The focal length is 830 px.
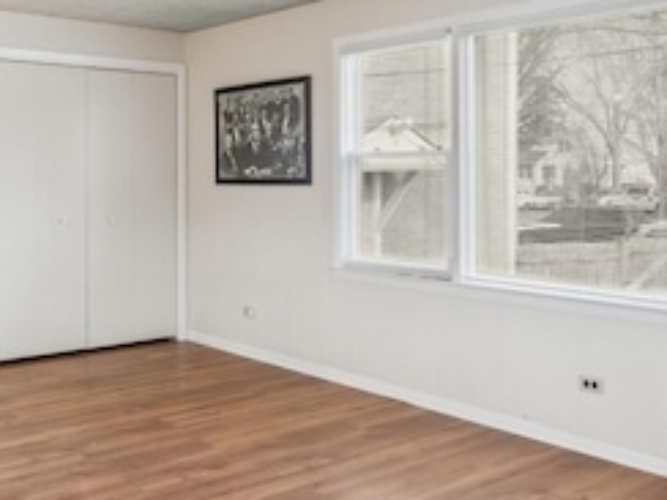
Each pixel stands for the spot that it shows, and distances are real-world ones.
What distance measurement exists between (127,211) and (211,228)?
0.67 metres

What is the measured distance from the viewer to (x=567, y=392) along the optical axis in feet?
14.3

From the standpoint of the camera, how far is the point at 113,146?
6141 millimetres

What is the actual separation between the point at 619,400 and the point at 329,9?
9.42 feet

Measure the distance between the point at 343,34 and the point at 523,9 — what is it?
1.31 metres

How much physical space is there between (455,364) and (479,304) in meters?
0.38

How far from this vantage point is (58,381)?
5284 millimetres

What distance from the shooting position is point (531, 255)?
15.1 feet

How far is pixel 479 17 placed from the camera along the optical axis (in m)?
4.56

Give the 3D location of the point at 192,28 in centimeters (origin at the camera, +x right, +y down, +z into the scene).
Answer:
(-111, -174, 632)

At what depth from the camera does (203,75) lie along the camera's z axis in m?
6.40

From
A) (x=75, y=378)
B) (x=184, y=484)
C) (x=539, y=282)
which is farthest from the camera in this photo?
(x=75, y=378)

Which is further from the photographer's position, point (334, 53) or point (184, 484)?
point (334, 53)

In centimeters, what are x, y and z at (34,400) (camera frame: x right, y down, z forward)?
(-178, 88, 482)

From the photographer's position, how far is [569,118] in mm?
4371

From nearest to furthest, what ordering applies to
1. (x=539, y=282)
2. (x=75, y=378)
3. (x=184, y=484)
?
1. (x=184, y=484)
2. (x=539, y=282)
3. (x=75, y=378)

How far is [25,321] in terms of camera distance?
227 inches

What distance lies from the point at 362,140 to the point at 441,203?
0.74 meters

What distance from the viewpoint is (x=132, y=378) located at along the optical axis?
541 centimetres

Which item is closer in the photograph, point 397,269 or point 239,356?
point 397,269

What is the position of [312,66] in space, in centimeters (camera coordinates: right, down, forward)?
(-15, -124, 554)

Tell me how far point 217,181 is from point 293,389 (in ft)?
6.05

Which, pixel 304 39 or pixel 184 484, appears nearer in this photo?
pixel 184 484
